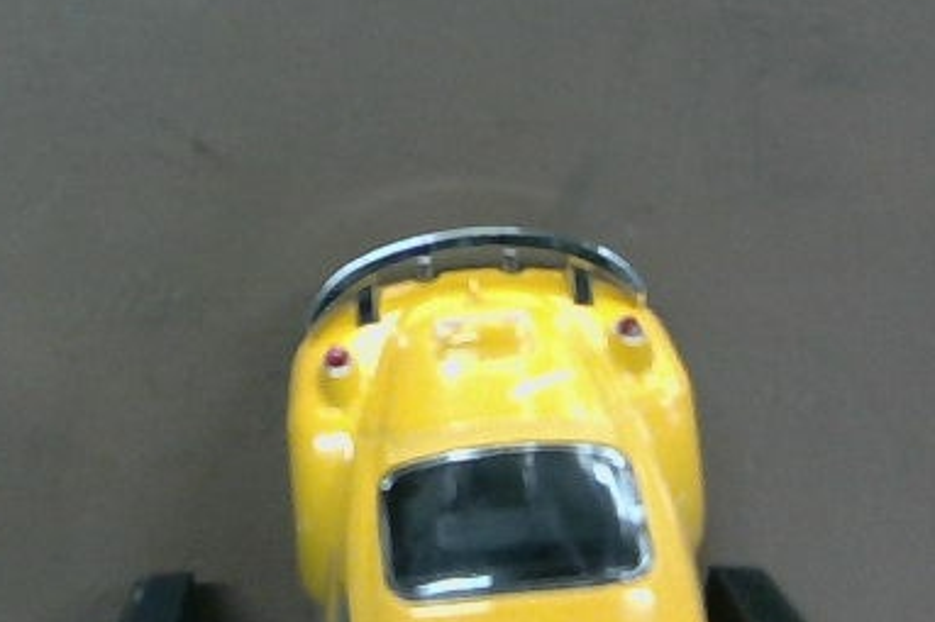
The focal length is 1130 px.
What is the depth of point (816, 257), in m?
0.147
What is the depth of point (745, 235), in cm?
14.7
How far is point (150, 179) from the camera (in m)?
0.147
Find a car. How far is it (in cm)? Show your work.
Location: (496, 447)
Edge pixels: (297, 535), (701, 504)
Size in pixels = √((701 − 297)² + (535 − 504)²) = 405 px
Physical size ≈ 4.5 cm
Distance from the camera = focal length × physical size / size in pixels = 1130 × 4.5 / 405 = 12.6 cm
